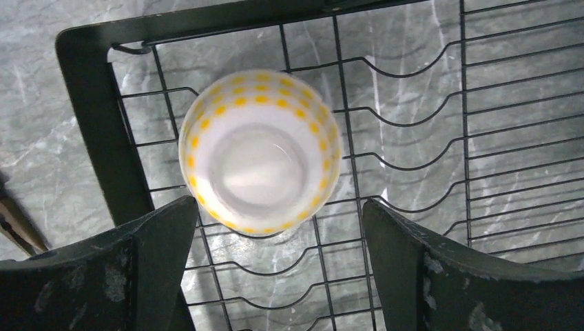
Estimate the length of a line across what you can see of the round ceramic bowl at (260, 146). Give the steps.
Real size ≈ 9.8 cm
Opposite edges: (202, 92), (318, 208)
Size in pixels = √((318 - 202)² + (208 - 92)²) = 164 px
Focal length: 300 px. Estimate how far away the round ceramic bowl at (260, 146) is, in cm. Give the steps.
Depth = focal length · real size / size in pixels = 300 · 9.8 / 164 = 17.9 cm
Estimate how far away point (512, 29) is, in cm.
23.3
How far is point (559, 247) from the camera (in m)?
0.283
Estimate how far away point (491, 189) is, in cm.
26.6
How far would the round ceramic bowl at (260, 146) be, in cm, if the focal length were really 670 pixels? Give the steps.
Depth = focal length · real size / size in pixels = 670 · 9.8 / 164 = 40.0 cm
